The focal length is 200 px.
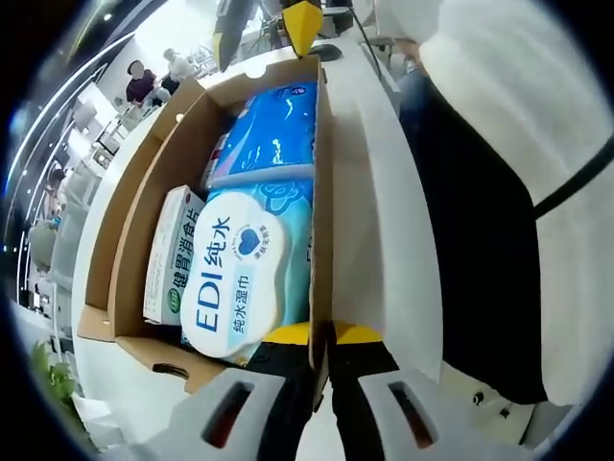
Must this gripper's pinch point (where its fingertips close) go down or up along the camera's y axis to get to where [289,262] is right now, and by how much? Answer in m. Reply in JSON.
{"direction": "up", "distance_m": 0.034}

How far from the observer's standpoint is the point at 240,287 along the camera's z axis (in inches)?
4.25

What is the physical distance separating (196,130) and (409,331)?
11.60 inches

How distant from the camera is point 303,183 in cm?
13.7

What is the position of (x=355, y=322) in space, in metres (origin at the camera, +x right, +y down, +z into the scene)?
(0.030, 0.069, 0.147)

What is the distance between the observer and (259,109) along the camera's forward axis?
0.574 feet

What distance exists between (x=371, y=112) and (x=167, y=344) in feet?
1.098

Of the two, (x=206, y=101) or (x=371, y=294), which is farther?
(x=206, y=101)

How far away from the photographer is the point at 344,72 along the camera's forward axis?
0.292 meters

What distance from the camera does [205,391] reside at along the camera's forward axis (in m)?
0.044

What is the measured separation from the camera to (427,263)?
151 millimetres

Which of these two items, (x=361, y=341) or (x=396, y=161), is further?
(x=396, y=161)

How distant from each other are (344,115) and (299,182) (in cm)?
16.4

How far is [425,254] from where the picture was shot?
154 millimetres

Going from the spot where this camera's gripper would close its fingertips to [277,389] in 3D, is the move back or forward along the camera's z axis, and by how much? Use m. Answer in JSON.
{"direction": "back", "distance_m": 0.075}

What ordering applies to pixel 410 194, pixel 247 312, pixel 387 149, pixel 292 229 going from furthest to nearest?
pixel 387 149 → pixel 410 194 → pixel 292 229 → pixel 247 312

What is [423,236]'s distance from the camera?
6.31 inches

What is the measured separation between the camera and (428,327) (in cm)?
13.2

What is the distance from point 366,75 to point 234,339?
413mm

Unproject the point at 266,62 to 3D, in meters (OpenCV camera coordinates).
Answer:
(-0.059, -0.195, 0.164)

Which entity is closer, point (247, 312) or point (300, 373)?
point (300, 373)

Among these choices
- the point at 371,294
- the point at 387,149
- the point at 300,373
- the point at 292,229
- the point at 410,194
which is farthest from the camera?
the point at 387,149

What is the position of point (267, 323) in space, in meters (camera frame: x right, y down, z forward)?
(-0.027, 0.048, 0.100)

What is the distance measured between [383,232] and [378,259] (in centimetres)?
2.4

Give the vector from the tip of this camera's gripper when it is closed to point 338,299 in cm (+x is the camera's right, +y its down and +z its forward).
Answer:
(1.9, 0.1, 3.2)

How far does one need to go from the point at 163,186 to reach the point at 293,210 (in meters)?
0.134

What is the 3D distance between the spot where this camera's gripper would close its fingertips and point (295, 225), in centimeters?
5.7
